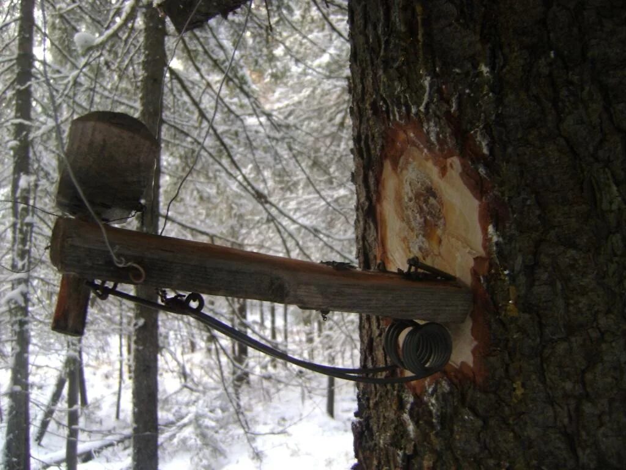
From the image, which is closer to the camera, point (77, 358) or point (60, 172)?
point (60, 172)

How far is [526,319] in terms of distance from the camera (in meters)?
1.14

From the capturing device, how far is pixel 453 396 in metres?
1.23

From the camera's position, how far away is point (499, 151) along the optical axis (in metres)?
1.15

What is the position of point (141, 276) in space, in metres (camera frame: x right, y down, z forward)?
(-0.34, 0.08, 0.99)

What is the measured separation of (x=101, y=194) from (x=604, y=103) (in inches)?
43.1

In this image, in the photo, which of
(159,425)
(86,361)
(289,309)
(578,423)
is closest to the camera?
(578,423)

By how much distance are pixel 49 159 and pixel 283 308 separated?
44.3ft

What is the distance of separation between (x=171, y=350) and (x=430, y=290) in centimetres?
563

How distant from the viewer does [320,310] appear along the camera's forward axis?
3.80ft

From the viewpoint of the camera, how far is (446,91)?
1210 millimetres

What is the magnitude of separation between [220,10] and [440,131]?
1.16m

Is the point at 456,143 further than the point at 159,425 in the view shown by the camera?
No

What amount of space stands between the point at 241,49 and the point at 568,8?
15.9ft

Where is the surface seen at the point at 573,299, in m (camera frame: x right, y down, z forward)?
(0.57, 0.14, 1.11)

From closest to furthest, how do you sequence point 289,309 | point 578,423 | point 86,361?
point 578,423, point 86,361, point 289,309

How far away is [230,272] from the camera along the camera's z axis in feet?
3.48

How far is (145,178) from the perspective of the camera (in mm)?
1129

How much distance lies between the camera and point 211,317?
44.8 inches

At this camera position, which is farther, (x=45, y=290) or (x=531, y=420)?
(x=45, y=290)

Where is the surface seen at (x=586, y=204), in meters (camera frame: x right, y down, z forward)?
(0.59, -0.07, 1.10)

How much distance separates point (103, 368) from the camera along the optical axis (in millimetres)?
19109

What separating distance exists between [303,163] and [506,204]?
5.66 m
